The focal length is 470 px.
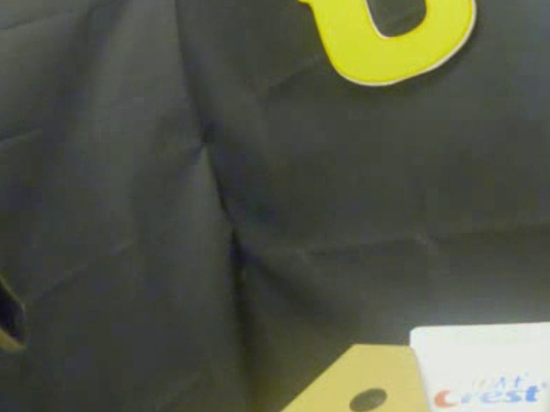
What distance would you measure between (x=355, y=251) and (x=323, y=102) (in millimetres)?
294

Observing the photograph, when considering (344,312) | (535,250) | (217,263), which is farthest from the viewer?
(217,263)

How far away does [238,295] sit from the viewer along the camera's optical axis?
1052mm

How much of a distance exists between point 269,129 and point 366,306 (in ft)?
1.377

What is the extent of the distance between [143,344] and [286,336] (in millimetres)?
330

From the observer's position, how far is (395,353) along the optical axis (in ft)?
2.104

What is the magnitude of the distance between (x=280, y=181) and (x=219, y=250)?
0.277 m

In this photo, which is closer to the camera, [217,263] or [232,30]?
[232,30]

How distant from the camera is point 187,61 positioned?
1061mm

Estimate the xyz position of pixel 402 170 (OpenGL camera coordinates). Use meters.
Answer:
(0.182, 0.061, -0.652)

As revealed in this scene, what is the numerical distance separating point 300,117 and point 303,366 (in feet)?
1.988

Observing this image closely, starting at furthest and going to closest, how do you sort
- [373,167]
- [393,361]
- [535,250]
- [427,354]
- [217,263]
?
[217,263], [373,167], [393,361], [535,250], [427,354]

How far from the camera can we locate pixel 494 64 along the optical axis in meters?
0.513

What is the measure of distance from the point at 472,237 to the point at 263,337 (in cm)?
63.1

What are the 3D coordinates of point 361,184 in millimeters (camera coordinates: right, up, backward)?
(135, 38, -719)

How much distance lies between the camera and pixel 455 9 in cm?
53.9

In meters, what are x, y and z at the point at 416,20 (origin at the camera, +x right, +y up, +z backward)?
(0.161, 0.310, -0.591)

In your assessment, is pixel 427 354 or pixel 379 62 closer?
pixel 427 354

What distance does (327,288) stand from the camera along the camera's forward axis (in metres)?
0.839

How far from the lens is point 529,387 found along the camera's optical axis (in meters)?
0.089

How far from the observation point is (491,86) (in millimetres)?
522

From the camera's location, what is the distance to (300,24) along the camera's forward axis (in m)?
0.761

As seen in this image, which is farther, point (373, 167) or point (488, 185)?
point (373, 167)
